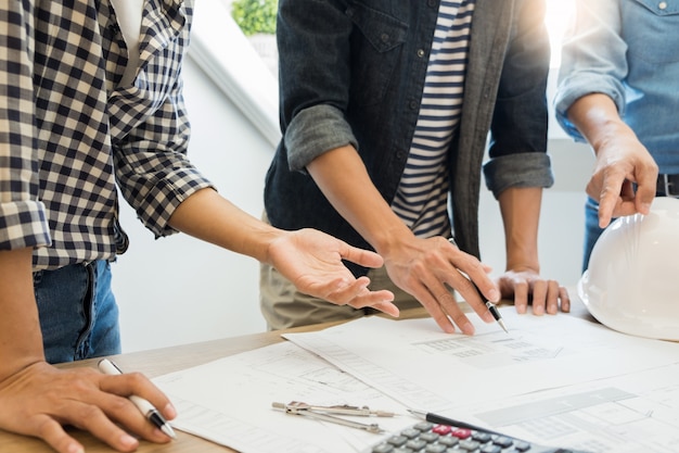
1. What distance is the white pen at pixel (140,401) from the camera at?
1.35 metres
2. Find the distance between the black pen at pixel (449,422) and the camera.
1.38 metres
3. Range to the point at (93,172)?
1.59 metres
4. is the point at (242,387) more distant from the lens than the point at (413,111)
No
